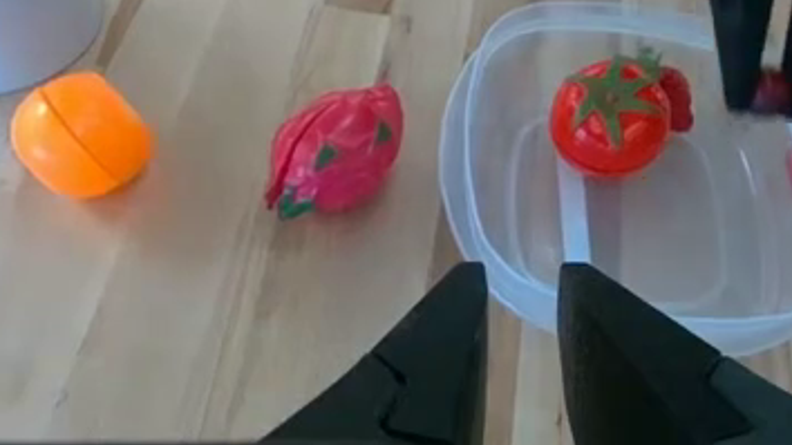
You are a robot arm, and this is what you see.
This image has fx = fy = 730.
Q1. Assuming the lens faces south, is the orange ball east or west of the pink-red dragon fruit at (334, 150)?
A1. East

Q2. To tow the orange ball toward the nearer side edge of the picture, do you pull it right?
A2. No

